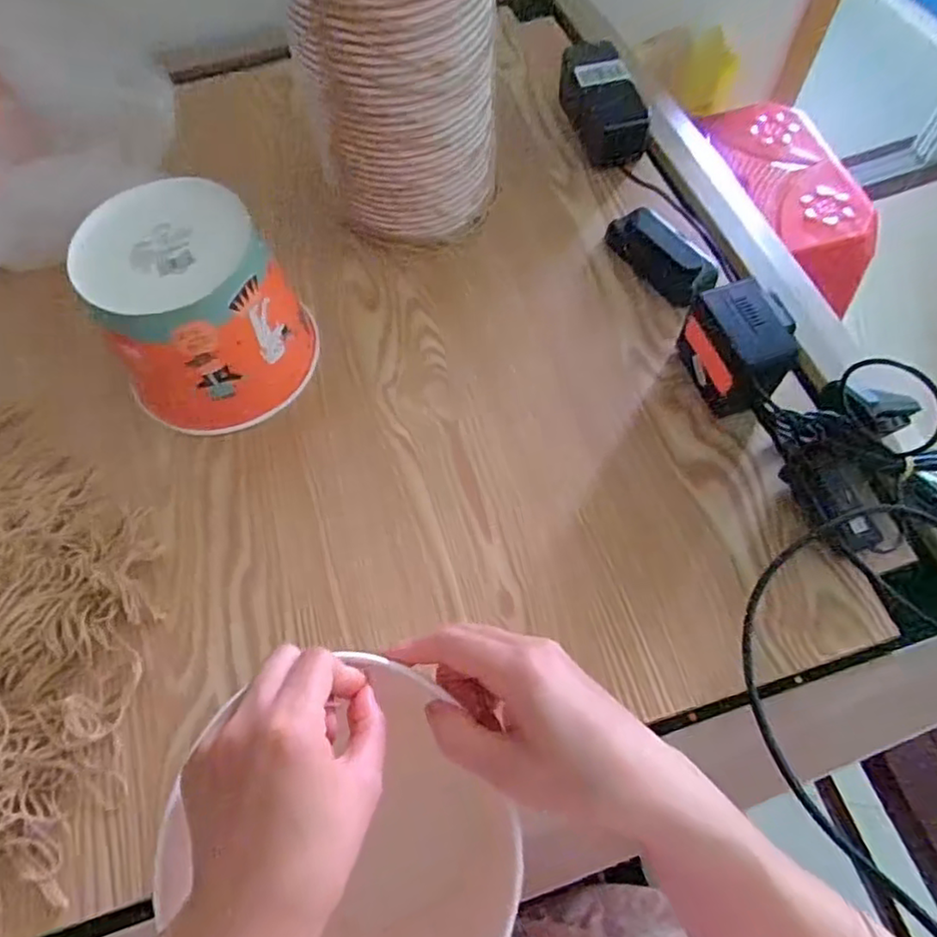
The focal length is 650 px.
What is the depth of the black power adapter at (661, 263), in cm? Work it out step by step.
Endpoints: (614, 219), (700, 292)
True size ≈ 10.2 cm
Size in the image = √((700 - 614)² + (292 - 219)²) = 113 px
Distance = focal length × true size / size in the image = 650 × 10.2 / 113 = 58.7 cm
